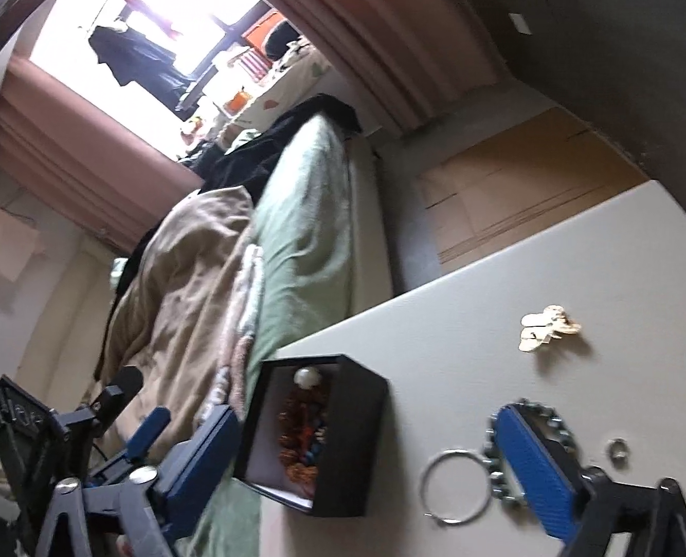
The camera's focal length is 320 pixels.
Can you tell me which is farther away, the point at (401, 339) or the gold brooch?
the point at (401, 339)
